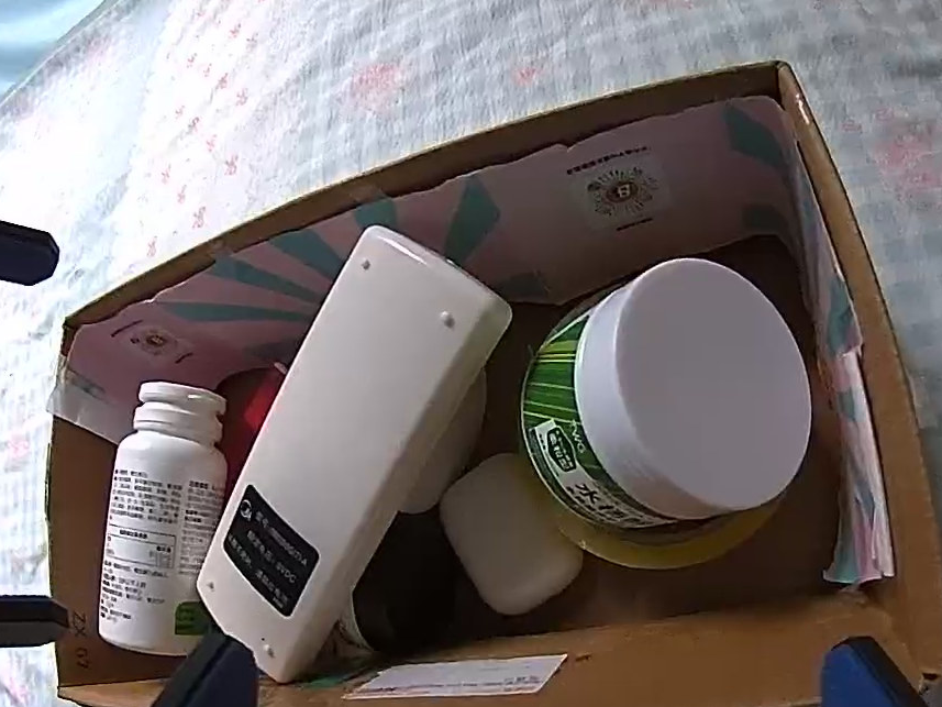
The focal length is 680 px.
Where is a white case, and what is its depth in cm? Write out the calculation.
Pixel: (511, 554)
Endpoints: (469, 473), (546, 601)
Size in pixels = √((546 - 469)² + (601 - 473)²) = 149 px
Actual size ≈ 5.6 cm
Depth = focal length · actual size / size in pixels = 680 · 5.6 / 149 = 25.6 cm
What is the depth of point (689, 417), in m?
0.16
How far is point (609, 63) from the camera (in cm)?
28.8
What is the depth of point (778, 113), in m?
0.17
